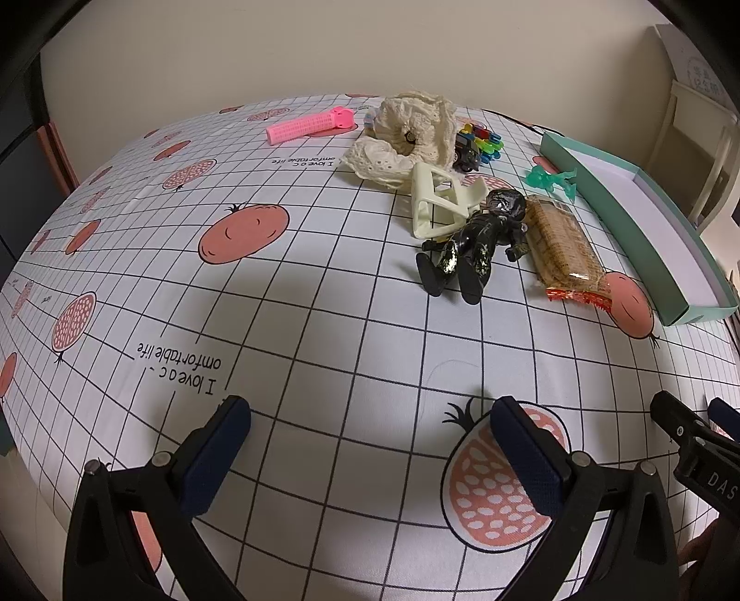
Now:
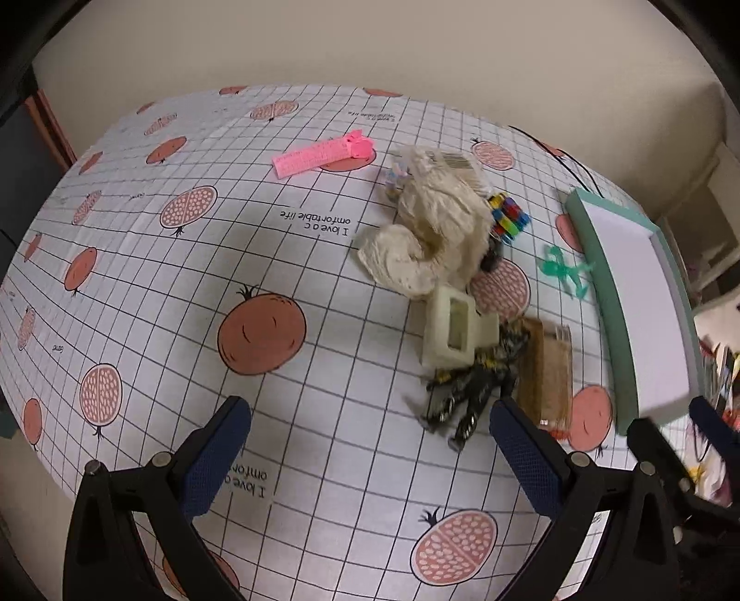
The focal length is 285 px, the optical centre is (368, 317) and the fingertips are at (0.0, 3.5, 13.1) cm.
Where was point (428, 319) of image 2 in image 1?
[412, 193]
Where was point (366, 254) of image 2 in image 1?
[346, 157]
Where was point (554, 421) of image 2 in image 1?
[586, 278]
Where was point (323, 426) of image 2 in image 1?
[299, 296]
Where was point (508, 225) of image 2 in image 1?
[481, 143]
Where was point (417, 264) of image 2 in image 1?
[395, 153]
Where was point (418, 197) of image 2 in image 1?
[388, 107]
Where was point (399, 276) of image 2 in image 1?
[378, 159]
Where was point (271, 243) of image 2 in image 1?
[262, 178]
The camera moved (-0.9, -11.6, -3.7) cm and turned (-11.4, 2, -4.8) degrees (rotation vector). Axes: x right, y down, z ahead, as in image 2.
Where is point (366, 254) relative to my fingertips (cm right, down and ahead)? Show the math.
Match in image 1: (346, 157)
Lens distortion: too large to triangulate
Depth ≈ 20.1 cm
Right of the camera = (x - centre x) · depth / focal length = (366 - 368) · 20.1 / 285 = -0.1 cm
Down from the camera = (y - centre y) · depth / focal length = (254 - 317) · 20.1 / 285 = -4.4 cm
Offset = (right, down, depth) - fingertips = (-0.1, -4.4, 20.1) - (0.0, 3.5, 13.1) = (-0.1, -7.9, 7.0) cm
Would the fingertips close on that exact spot? no
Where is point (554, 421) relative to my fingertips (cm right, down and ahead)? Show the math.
Match in image 1: (586, 278)
Lens distortion: too large to triangulate
Depth ≈ 16.0 cm
Right of the camera ≈ 13.2 cm
Down from the camera ≈ 7.4 cm
Offset = (right, down, depth) - fingertips = (13.2, 7.4, 16.0) - (0.0, 3.5, 13.1) = (13.2, 3.9, 2.9) cm
Would the fingertips close on that exact spot? no
